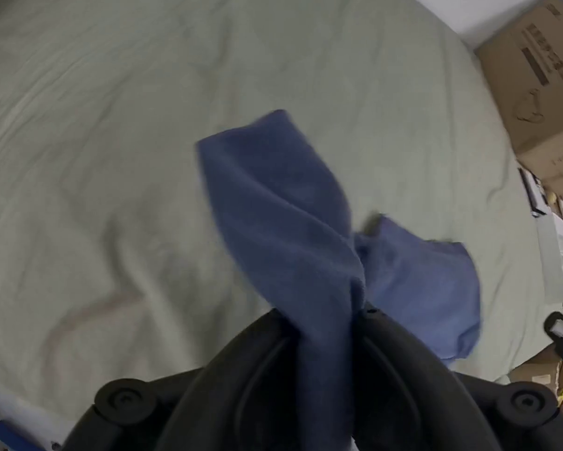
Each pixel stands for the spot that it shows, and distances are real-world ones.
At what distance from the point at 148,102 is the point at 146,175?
0.263ft

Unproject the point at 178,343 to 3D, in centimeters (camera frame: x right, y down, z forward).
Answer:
(-8.8, 10.0, 20.3)

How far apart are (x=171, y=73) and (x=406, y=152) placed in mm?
339

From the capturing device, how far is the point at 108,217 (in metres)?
0.202

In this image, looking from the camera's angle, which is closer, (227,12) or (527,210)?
(227,12)

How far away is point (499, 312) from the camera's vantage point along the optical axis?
371 millimetres

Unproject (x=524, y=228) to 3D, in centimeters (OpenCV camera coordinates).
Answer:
(62.6, 3.6, 49.3)

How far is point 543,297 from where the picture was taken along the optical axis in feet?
1.558

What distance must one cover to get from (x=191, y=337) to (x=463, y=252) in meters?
0.394

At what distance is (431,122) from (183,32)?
0.438 metres

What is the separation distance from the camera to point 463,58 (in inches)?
24.83

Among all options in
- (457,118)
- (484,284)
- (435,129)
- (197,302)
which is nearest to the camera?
(197,302)

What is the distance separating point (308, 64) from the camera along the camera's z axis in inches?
12.76

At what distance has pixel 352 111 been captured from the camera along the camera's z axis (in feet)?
1.090

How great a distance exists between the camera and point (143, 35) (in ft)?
0.795

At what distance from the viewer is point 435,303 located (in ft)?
0.957

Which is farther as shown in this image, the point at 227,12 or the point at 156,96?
the point at 227,12

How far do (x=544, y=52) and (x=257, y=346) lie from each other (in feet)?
3.728

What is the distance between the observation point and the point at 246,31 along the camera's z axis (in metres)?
0.298

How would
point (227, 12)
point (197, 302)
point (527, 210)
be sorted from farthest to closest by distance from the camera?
point (527, 210) > point (227, 12) > point (197, 302)

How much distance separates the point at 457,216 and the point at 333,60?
1.078 feet

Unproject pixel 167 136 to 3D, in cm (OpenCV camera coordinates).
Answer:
(-11.4, -8.1, 23.6)

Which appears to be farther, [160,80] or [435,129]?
[435,129]
